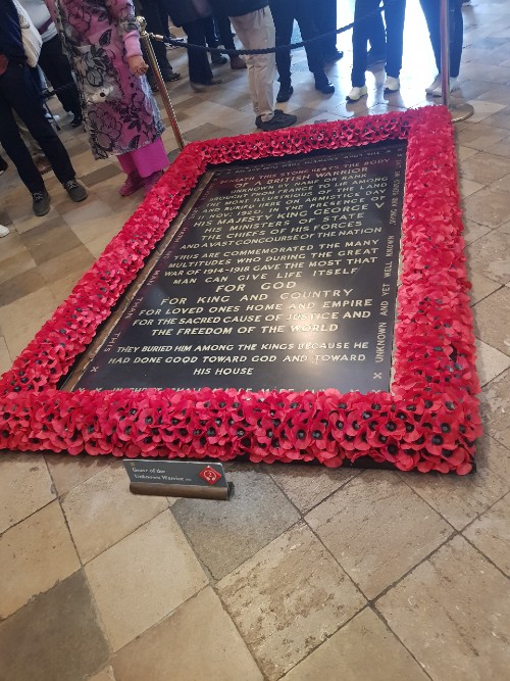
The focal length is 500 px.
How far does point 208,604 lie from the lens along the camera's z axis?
5.45 feet

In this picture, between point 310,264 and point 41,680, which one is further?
point 310,264

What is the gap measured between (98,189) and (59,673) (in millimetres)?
4273

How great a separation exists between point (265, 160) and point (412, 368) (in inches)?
112

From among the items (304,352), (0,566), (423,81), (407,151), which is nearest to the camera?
(0,566)

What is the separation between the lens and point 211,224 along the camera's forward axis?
364 centimetres

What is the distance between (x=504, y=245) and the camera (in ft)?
9.04

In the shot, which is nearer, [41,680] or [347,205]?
[41,680]

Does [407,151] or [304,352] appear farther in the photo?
[407,151]

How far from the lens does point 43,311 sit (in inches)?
134

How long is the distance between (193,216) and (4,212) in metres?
2.40

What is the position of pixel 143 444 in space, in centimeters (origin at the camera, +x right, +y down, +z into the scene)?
(-49, 45, 217)

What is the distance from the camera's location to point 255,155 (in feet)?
14.0

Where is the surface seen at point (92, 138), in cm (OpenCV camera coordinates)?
(-132, -164, 404)

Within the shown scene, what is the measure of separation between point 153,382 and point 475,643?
1.71 meters

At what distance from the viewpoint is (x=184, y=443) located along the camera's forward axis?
213cm

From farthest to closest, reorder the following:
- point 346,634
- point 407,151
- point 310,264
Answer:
1. point 407,151
2. point 310,264
3. point 346,634

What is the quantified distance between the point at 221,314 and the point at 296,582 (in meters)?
1.50

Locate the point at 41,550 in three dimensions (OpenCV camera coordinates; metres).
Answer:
(-0.84, 0.83, 1.97)

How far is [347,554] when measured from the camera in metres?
1.69

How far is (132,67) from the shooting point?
142 inches

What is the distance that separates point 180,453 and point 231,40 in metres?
6.71

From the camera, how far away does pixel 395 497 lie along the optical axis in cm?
181
